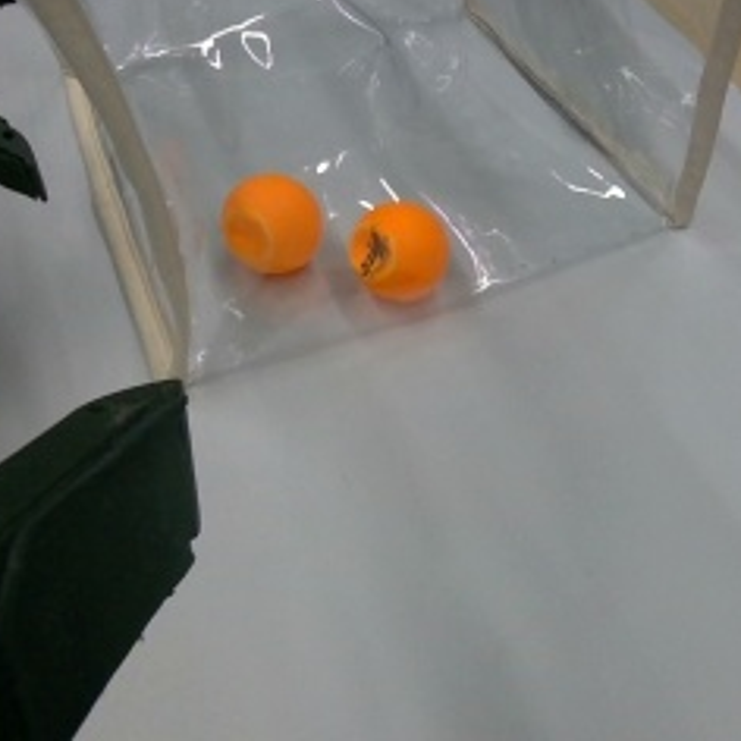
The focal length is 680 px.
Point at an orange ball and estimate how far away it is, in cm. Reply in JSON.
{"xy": [271, 205], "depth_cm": 27.0}
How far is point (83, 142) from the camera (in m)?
0.318
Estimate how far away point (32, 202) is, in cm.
29.9
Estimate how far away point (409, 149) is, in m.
0.342
